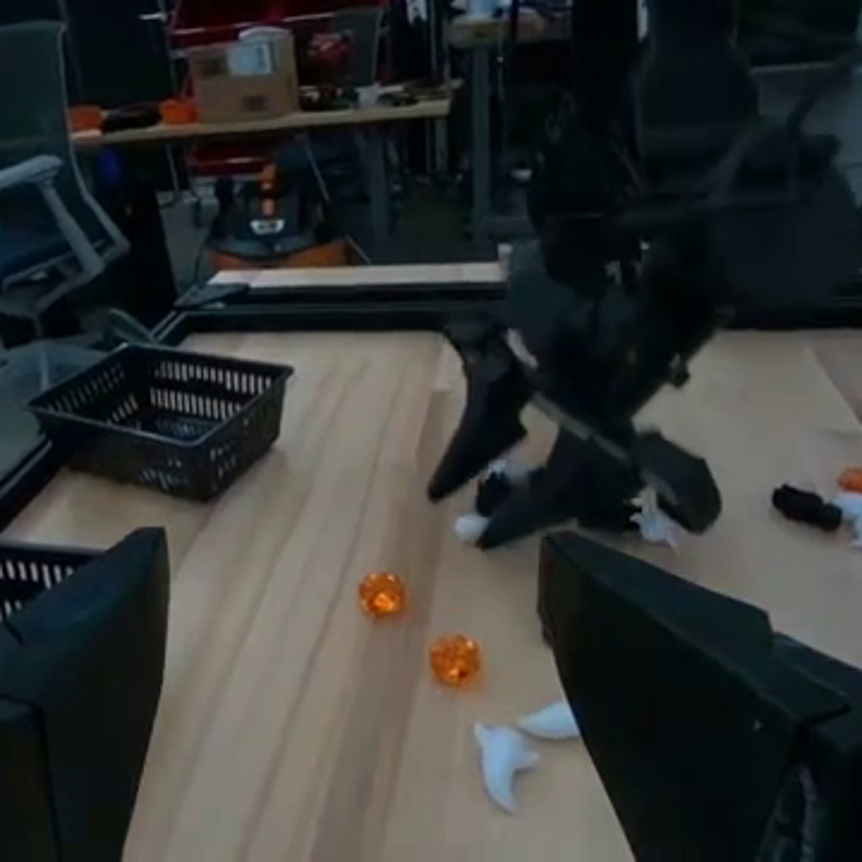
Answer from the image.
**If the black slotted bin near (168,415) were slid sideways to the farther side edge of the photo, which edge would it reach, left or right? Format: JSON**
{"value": "right"}

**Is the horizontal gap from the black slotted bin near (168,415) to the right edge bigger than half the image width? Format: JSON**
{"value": "yes"}

